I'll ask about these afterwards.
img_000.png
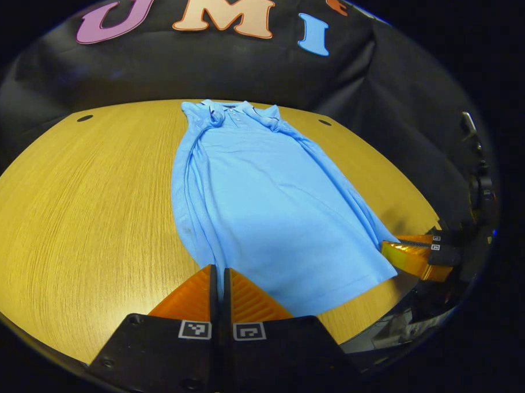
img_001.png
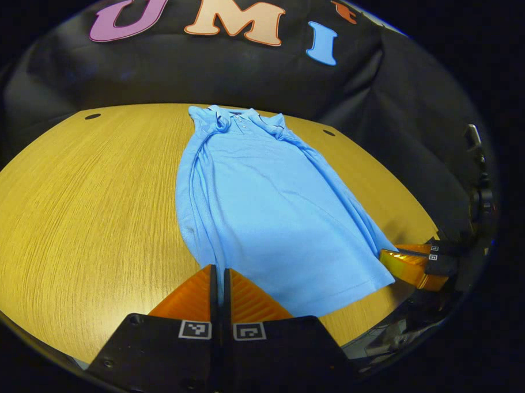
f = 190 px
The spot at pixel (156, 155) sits 0.242 m from the camera.
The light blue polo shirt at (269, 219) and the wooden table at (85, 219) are 0.203 m apart.
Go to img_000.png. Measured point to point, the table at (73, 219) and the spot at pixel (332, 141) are 0.554 m apart.
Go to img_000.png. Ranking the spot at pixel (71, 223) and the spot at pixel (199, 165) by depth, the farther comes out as the spot at pixel (199, 165).
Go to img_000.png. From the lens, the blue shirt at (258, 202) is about 0.209 m away.
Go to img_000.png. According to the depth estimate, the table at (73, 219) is 0.118 m from the camera.
